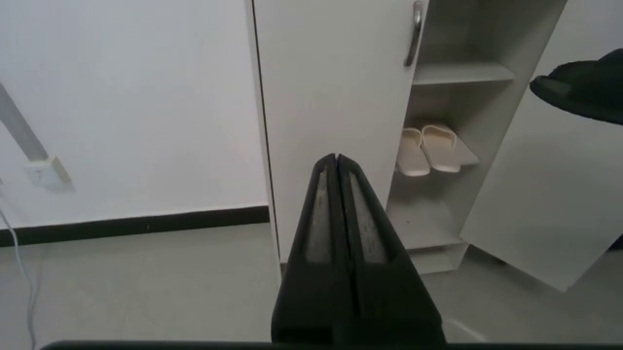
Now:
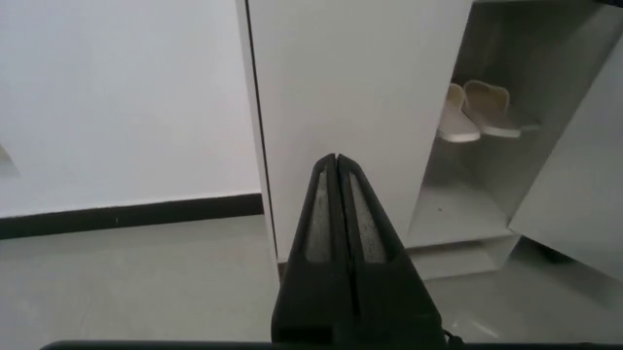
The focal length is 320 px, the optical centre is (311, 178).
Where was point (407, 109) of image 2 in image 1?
[372, 158]
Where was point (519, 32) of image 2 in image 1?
[465, 89]
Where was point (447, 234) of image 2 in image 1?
[411, 242]
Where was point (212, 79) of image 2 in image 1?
[231, 120]
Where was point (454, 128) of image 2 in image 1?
[410, 166]
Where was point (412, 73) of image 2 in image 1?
[373, 137]
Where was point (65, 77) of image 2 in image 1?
[120, 120]
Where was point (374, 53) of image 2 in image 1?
[347, 126]
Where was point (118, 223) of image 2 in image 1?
[149, 229]
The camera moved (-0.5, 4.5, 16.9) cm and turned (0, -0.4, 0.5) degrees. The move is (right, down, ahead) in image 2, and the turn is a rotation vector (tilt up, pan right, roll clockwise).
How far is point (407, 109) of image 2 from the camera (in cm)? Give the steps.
Same point in image 1: (372, 158)
Lens distortion: small
Corrected for the turn = (372, 158) rotated by (0, 0.4, -0.5) degrees = (374, 157)
Shift in y = 157 − 109 = 48 px
Pixels from centre = 157 − 178 = -21 px
Depth = (focal length × move down − pixels from centre × move ahead) / shift = (320 × 4.5 − (-21) × 16.9) / 48 = (1440 − (-354.9)) / 48 = 1794.9 / 48 = 37.4 cm
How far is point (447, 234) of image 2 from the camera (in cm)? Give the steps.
Same point in image 1: (411, 242)
Lens distortion: small
Corrected for the turn = (411, 242) rotated by (0, 0.4, -0.5) degrees = (414, 241)
Shift in x = 414 − 447 = -33 px
Pixels from centre = 414 − 311 = 103 px
Depth = (focal length × move right − pixels from centre × move ahead) / shift = (320 × (-0.5) − 103 × 16.9) / (-33) = (-160 − 1740.7) / (-33) = -1900.7 / (-33) = 57.6 cm
